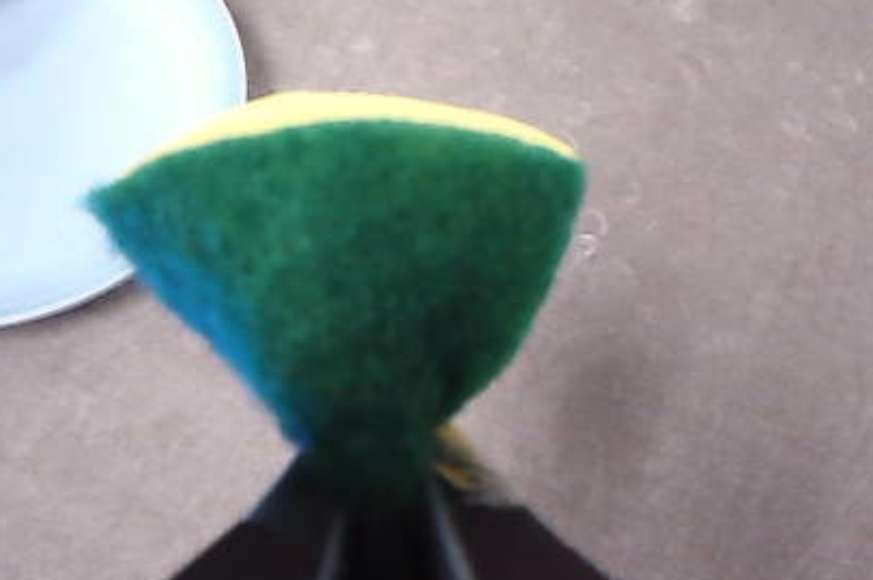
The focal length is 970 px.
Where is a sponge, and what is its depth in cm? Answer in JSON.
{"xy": [360, 245], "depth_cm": 10.4}
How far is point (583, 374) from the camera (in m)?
0.37
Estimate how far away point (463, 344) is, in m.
0.11
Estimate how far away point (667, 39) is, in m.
0.45
